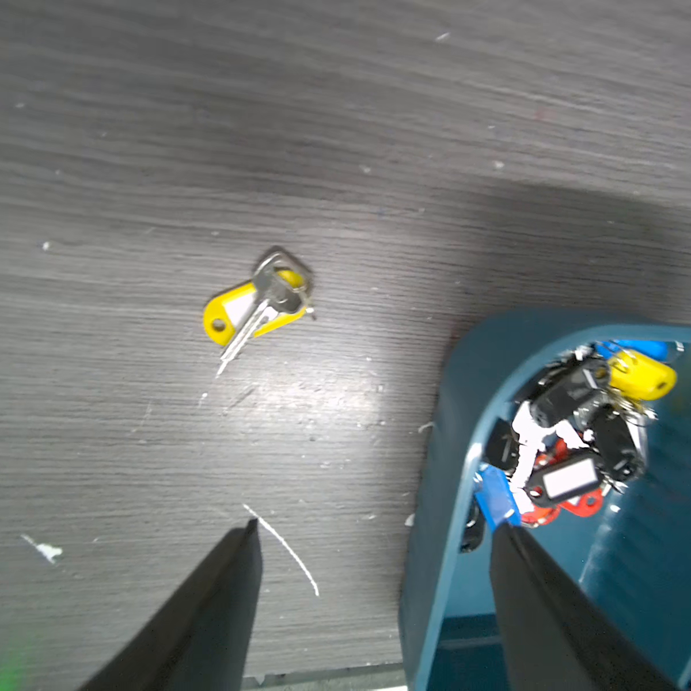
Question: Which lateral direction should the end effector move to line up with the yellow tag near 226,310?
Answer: left

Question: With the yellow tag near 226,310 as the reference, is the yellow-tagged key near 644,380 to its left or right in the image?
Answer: right

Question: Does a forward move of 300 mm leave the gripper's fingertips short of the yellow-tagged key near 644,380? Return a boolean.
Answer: false

